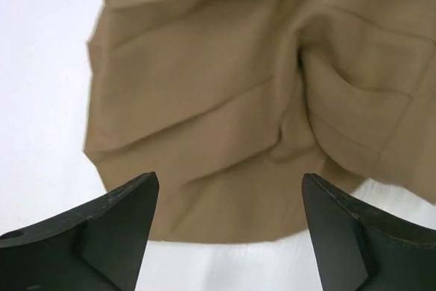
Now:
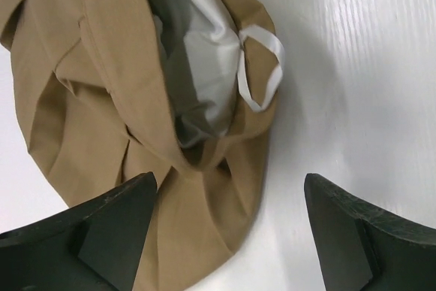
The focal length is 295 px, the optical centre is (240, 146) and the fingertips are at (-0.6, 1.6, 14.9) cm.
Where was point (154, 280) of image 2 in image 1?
[176, 223]
